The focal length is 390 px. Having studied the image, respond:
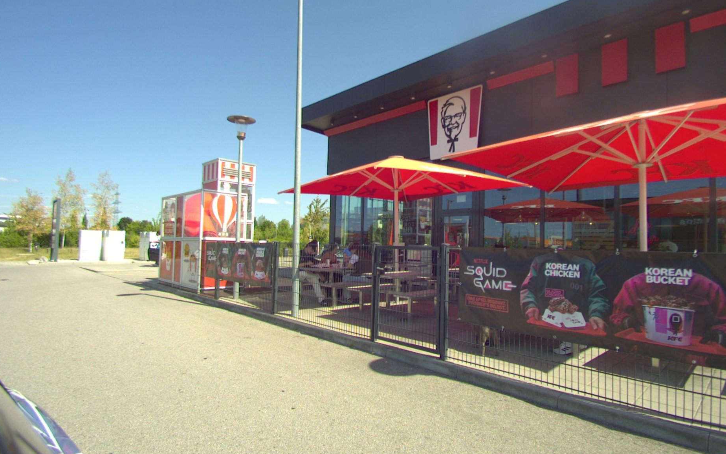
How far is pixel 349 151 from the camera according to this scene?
15686 mm

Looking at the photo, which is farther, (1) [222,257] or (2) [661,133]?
(1) [222,257]

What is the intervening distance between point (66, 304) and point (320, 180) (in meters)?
6.53

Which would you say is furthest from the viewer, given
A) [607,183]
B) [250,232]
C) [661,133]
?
[250,232]

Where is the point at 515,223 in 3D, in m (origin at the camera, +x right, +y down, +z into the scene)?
(6.41, -0.16, 16.70)

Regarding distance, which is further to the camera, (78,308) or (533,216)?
(533,216)

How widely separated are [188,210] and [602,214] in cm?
1314

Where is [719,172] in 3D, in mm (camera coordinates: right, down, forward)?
(5702, -851, 6422)

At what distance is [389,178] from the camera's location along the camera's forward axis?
379 inches

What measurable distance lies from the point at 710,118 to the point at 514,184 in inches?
132

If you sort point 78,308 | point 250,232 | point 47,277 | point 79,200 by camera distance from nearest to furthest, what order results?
point 78,308 < point 250,232 < point 47,277 < point 79,200

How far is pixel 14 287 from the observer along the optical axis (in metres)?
12.0

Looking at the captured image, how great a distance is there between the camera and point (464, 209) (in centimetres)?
1192

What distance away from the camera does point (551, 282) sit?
11.9 feet

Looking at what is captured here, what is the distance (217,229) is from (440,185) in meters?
6.64

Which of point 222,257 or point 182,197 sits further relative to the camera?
point 182,197

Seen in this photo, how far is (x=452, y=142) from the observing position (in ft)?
39.4

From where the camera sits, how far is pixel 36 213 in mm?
39884

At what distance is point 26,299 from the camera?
927 centimetres

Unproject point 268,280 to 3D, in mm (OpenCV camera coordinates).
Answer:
(-1698, 926, 7027)

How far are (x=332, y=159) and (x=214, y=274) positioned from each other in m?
8.91

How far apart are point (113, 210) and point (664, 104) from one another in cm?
5143

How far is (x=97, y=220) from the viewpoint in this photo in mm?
44577
